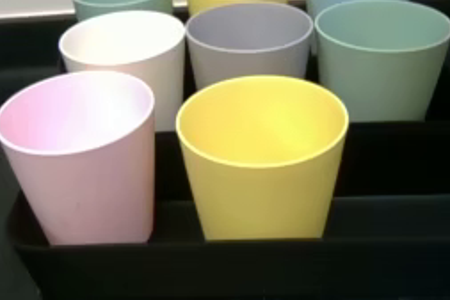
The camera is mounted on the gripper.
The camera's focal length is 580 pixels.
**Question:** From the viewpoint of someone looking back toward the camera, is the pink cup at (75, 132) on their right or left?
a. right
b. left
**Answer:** a

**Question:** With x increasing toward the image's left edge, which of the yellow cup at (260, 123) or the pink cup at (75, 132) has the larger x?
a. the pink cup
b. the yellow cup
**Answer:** a

